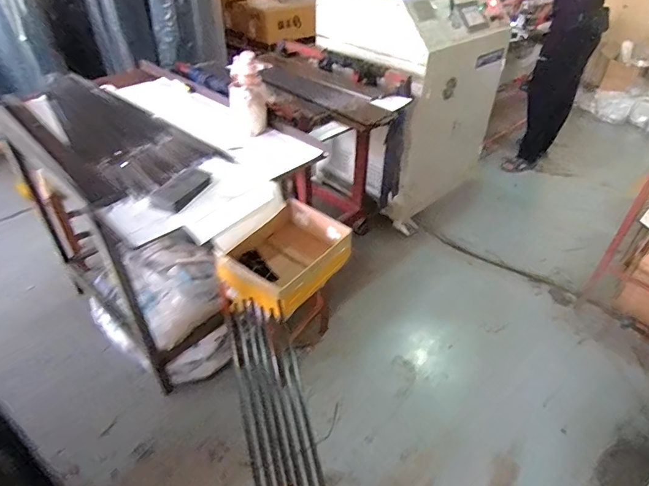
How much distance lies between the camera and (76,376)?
5.609 feet

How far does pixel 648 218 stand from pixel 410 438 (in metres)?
1.423

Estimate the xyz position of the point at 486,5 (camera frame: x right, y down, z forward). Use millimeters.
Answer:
(802, -1174, 1967)

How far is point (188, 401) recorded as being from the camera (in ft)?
5.090

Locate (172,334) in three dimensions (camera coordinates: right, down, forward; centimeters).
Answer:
(-52.8, 31.7, 147.8)

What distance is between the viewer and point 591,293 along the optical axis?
190.8 cm

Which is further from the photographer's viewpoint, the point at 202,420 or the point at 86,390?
the point at 86,390

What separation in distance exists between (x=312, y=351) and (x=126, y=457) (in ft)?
2.380

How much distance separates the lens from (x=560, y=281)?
2092mm

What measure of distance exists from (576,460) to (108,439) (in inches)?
62.79

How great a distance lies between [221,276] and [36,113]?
95.7 cm

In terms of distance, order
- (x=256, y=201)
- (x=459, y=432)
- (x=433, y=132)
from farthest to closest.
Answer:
(x=433, y=132)
(x=459, y=432)
(x=256, y=201)

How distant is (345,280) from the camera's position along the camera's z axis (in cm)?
214.1

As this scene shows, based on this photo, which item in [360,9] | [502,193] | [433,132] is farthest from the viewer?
[502,193]

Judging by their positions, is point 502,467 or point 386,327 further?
point 386,327

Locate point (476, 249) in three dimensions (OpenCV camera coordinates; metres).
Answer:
(0.836, 0.031, 2.246)

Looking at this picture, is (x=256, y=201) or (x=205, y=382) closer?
(x=256, y=201)

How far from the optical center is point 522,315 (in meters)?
1.925

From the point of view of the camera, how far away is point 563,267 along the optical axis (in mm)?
2154

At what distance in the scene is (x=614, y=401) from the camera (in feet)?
5.220

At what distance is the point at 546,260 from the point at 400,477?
4.708 feet

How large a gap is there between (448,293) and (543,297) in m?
0.480

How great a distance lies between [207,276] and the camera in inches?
67.86
